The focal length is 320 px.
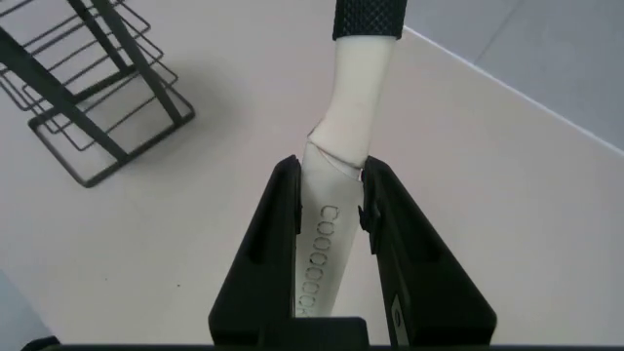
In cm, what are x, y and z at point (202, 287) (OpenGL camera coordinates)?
(-10.8, -11.0, -31.2)

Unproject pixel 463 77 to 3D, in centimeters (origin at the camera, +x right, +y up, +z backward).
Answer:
(23.4, 15.1, -48.4)

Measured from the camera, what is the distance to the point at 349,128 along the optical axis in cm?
10.6

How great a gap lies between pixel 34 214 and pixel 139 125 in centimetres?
14.3

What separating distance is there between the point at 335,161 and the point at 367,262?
25.5 cm

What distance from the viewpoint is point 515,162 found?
1.382 ft

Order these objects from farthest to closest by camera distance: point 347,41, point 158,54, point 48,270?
point 158,54
point 48,270
point 347,41

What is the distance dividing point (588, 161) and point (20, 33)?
818 mm

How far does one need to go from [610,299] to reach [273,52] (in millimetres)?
518

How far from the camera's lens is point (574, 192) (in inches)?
16.12

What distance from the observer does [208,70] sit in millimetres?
439

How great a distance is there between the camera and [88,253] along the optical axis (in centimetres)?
31.6

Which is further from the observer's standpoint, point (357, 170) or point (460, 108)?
point (460, 108)

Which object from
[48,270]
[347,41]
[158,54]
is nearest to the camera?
[347,41]

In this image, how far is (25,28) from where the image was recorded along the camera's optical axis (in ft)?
1.47

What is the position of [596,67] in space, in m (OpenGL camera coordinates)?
(0.362, 0.137, -0.397)

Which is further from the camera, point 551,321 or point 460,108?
point 460,108

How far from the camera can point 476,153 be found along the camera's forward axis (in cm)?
42.0

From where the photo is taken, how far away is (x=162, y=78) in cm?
42.5

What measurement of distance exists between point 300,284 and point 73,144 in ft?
1.19

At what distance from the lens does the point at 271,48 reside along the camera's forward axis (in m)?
0.47

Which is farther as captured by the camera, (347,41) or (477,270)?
(477,270)

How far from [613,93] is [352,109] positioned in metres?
0.49
